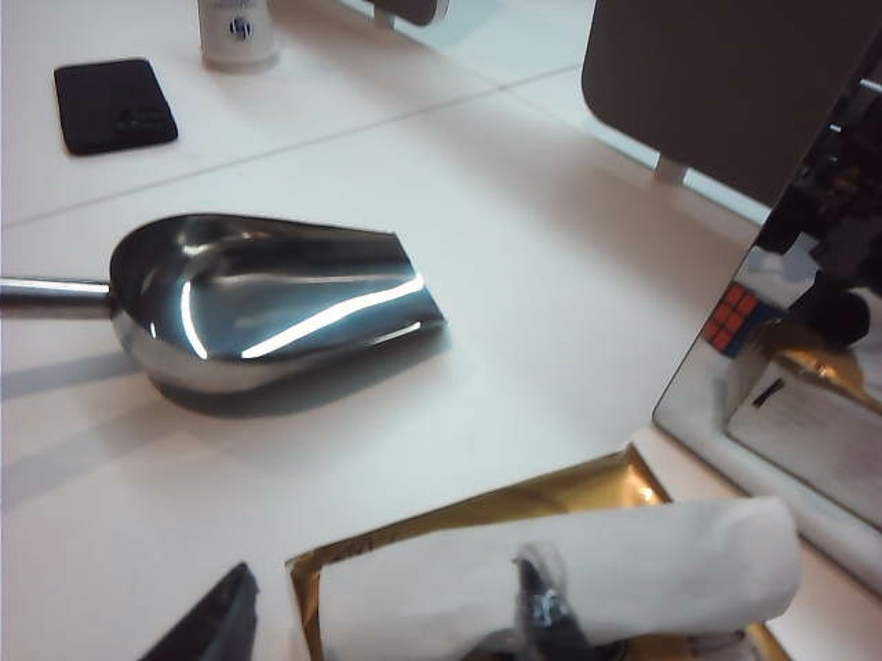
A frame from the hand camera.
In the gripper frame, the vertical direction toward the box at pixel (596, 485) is down.
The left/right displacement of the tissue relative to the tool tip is 4 cm to the right.
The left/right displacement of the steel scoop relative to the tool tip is 9 cm to the left.
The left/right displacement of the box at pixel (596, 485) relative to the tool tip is 6 cm to the right.
